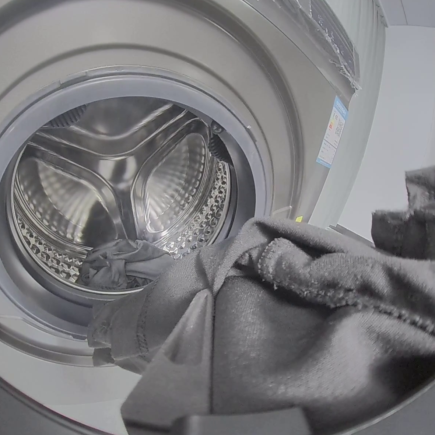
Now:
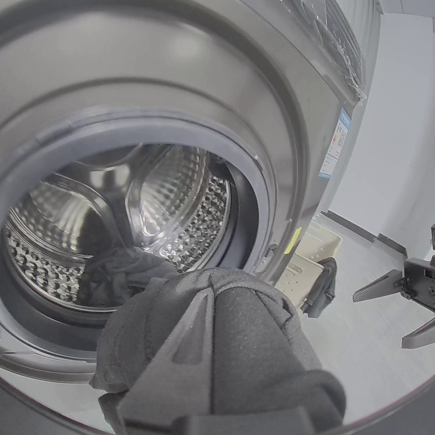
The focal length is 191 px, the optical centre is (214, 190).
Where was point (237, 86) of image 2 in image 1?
[229, 61]
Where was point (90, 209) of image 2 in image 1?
[97, 201]
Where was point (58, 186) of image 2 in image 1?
[69, 174]
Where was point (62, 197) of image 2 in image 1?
[70, 190]
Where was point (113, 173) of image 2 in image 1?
[121, 165]
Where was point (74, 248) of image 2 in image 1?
[78, 240]
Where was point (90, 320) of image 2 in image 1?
[85, 298]
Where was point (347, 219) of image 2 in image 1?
[357, 233]
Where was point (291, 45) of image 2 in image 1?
[278, 29]
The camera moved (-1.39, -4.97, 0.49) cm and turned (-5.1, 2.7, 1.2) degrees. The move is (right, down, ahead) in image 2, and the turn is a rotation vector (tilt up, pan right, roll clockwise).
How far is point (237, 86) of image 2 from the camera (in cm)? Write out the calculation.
Match in image 1: (229, 61)
Lens distortion: too large to triangulate
Depth ≈ 13.9 cm
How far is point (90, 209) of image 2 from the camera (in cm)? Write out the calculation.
Match in image 1: (97, 201)
Lens distortion: too large to triangulate
Depth ≈ 38.7 cm
